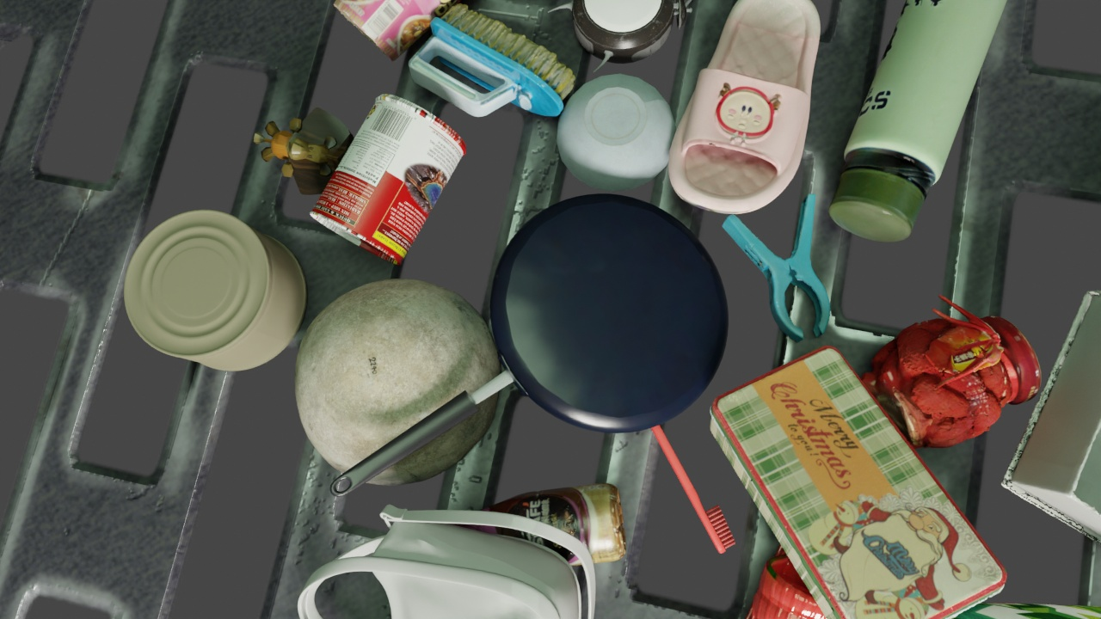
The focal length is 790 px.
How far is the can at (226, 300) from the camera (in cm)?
67.3
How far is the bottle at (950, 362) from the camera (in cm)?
59.3
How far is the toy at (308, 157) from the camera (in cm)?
70.0
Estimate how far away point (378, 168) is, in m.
0.626
